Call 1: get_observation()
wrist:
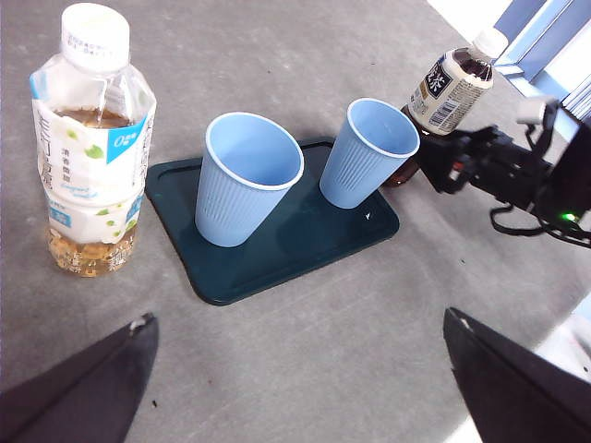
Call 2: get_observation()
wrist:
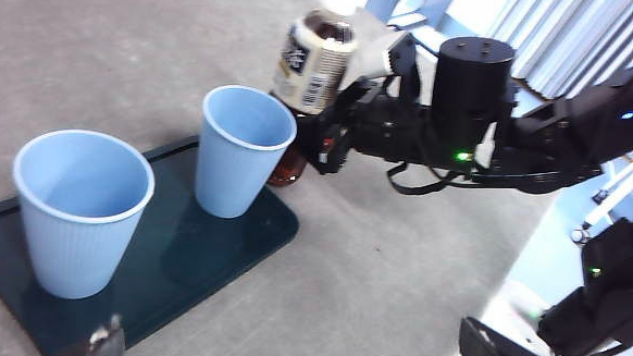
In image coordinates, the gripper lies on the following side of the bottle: left.
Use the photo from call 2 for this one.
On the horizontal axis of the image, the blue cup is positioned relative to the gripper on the left.
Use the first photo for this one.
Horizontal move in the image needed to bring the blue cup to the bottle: left.
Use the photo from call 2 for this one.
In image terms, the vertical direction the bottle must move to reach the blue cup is down.
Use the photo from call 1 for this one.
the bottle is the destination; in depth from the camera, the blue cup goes closer
